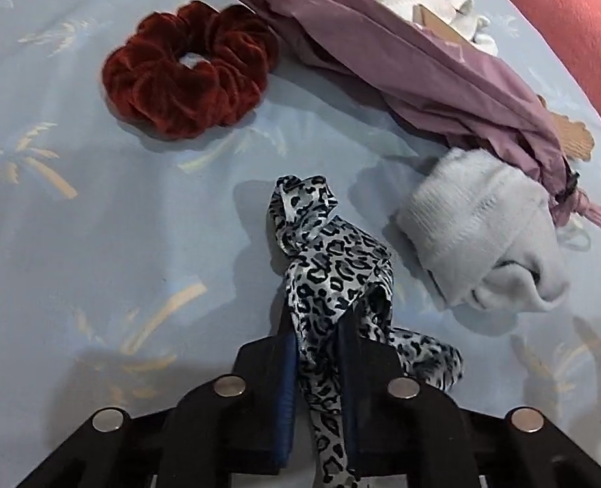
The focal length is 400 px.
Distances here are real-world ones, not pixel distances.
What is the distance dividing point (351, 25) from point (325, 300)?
4.05 inches

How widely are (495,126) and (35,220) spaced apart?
186 mm

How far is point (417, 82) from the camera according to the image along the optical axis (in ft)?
0.466

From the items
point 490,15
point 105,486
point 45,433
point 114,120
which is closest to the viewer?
point 105,486

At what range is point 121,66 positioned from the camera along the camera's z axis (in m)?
0.139

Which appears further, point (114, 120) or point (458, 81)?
point (114, 120)

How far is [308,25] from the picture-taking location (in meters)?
0.138

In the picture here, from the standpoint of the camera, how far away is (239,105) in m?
0.153

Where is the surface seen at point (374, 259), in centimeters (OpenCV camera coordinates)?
(2.3, 0.5, 12.6)

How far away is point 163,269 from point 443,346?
0.321 feet

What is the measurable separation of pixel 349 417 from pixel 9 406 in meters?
0.110

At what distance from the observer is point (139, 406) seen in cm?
11.0

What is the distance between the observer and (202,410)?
0.074 meters

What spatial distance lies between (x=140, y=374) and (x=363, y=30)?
14.6 cm

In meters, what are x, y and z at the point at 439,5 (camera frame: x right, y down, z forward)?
(0.093, -0.160, 0.224)

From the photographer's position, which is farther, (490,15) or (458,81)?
(490,15)

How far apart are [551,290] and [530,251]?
0.058 ft

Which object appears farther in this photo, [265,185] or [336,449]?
[265,185]

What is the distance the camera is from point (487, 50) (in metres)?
0.239

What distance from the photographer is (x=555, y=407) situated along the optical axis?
0.134 meters

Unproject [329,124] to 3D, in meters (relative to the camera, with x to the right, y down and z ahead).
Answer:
(0.013, -0.054, 0.175)

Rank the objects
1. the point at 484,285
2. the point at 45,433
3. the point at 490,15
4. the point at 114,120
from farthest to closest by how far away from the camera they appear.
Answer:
the point at 490,15 > the point at 114,120 > the point at 484,285 > the point at 45,433

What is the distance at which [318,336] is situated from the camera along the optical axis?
0.364ft
